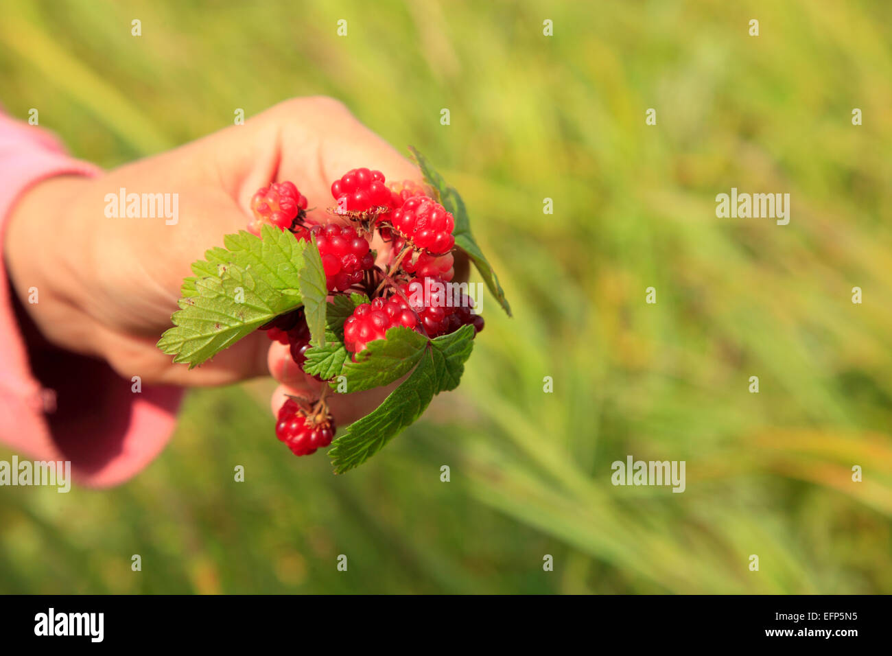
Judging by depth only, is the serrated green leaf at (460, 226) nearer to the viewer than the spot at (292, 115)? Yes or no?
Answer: yes
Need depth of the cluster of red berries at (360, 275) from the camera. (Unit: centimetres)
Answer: Roughly 19.6 centimetres from the viewpoint.
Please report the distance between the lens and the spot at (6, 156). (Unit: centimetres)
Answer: Looks like 31.1 centimetres.
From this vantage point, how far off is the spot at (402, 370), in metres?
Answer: I'd say 0.184 metres.
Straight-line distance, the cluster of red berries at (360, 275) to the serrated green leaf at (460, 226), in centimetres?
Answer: Looks like 2.9 centimetres.
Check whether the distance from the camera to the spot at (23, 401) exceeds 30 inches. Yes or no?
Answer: no
